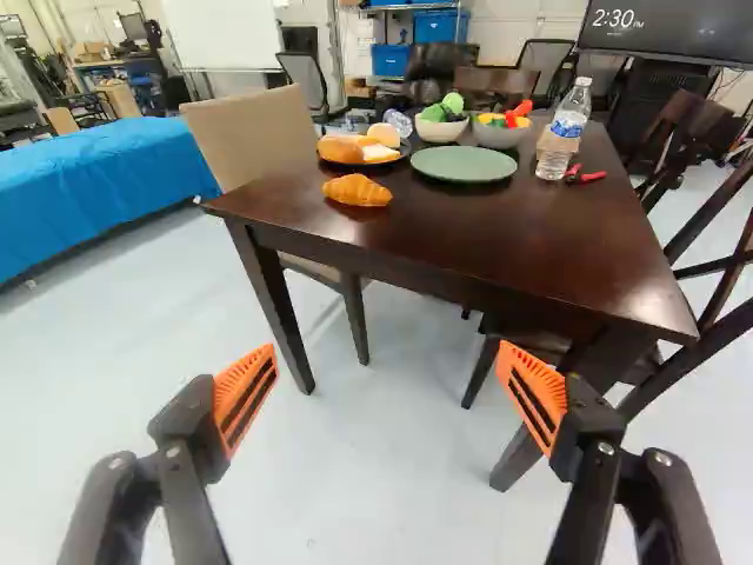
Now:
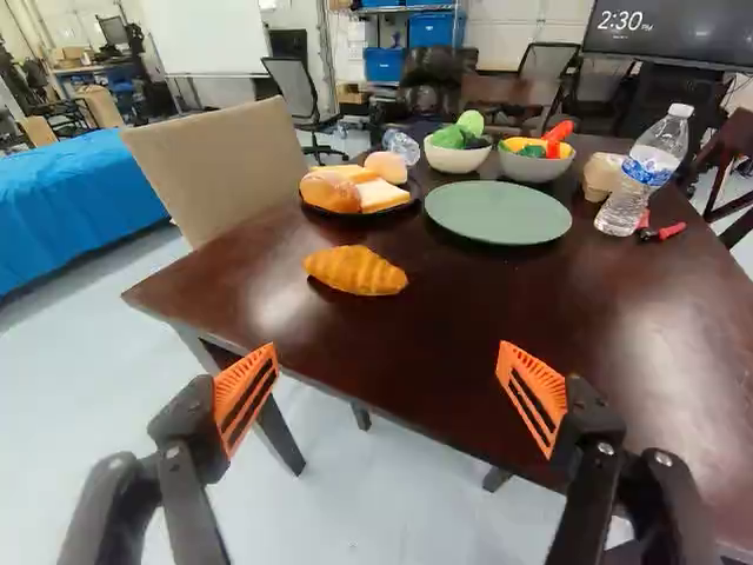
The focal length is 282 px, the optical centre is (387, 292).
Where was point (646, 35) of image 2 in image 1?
[637, 32]
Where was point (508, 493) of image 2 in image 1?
[480, 408]
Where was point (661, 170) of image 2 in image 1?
[572, 125]
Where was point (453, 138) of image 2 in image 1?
[436, 113]
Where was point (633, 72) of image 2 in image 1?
[626, 67]
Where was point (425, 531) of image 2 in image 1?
[411, 433]
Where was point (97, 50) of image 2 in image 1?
[116, 45]
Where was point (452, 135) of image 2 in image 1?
[435, 111]
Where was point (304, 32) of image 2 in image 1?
[314, 29]
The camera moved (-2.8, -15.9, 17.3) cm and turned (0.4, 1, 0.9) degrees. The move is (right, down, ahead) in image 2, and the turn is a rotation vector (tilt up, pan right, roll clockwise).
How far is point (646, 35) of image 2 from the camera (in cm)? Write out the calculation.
In image 1: (637, 32)
Lens distortion: too large to triangulate
Estimated depth ≈ 211.9 cm
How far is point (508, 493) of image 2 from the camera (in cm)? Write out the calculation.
In image 1: (480, 408)
Lens distortion: small
Corrected for the turn = (480, 408) rotated by (-0.4, -1, -0.9) degrees = (477, 408)
Shift in y = 408 - 493 = -85 px
Pixels from centre = 408 - 292 = 116 px
Depth = (focal length × move down - pixels from centre × move ahead) / shift = (282 × (-15.9) - 116 × 17.3) / (-85) = (-4483.8 - 2006.8) / (-85) = -6490.6 / (-85) = 76.4 cm
